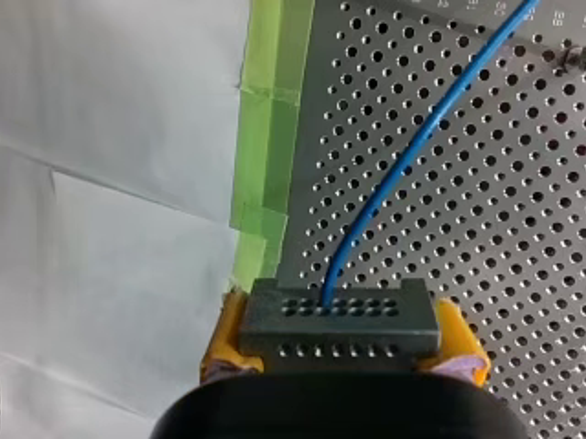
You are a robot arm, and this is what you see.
The estimated depth of pixel (368, 233) from the camera is 457 mm.
Relative to the camera, pixel (575, 211) sits at a depth of 404 mm.
The distance from the camera to pixel (118, 46) is 481 mm.
The direct distance between pixel (489, 216) and pixel (72, 68) works out to 378 mm.
A straight line from pixel (575, 211) to pixel (118, 46) would be 393 mm long.
